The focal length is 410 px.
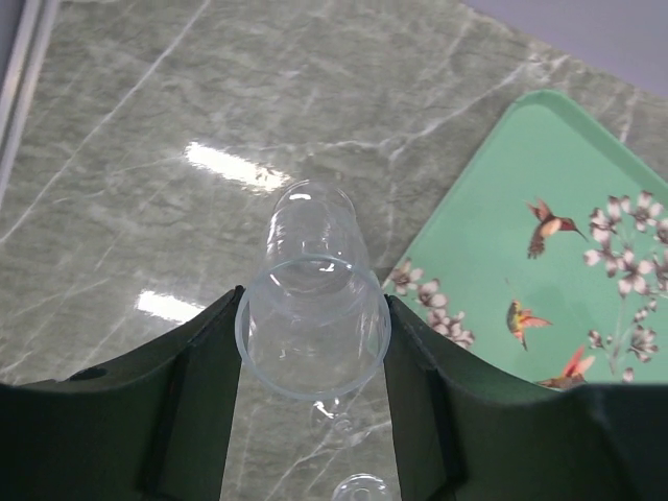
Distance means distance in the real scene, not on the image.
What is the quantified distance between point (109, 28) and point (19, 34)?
7.7 cm

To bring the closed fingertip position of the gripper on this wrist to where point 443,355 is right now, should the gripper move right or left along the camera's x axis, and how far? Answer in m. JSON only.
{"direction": "right", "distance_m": 0.030}

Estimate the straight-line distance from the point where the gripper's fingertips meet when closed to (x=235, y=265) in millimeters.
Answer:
259

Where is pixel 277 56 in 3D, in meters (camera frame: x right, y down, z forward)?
(-0.051, -0.179, 0.370)

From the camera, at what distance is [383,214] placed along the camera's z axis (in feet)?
1.316

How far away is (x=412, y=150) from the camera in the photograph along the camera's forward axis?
39.5cm

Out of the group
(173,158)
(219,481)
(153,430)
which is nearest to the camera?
(153,430)

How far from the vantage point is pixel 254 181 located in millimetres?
384

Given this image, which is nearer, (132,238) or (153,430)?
(153,430)

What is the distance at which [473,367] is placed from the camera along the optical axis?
3.22 inches

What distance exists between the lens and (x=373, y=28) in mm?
376

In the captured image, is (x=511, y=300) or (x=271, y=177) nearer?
(x=271, y=177)

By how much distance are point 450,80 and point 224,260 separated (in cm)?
27.6

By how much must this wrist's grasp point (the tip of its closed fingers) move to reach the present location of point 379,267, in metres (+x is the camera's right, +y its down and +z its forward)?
(0.052, -0.003, 0.259)

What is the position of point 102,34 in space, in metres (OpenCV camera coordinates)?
(-0.200, -0.190, 0.352)

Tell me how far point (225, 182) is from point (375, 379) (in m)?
0.249

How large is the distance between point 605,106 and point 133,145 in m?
0.463

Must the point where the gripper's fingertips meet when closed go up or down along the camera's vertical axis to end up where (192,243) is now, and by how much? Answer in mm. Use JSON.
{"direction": "up", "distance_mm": 27}

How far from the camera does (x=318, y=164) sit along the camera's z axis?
0.388 meters

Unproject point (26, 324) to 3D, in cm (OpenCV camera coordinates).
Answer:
(-28.8, 6.7, 38.0)

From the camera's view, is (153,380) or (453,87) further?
(453,87)

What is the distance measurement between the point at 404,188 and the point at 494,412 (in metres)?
0.365

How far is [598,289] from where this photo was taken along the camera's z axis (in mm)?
432

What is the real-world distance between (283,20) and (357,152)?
136 millimetres

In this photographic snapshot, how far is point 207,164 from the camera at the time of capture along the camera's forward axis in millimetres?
377

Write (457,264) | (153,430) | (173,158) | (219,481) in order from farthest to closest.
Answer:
(457,264) > (173,158) > (219,481) > (153,430)

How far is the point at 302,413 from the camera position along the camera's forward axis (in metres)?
0.421
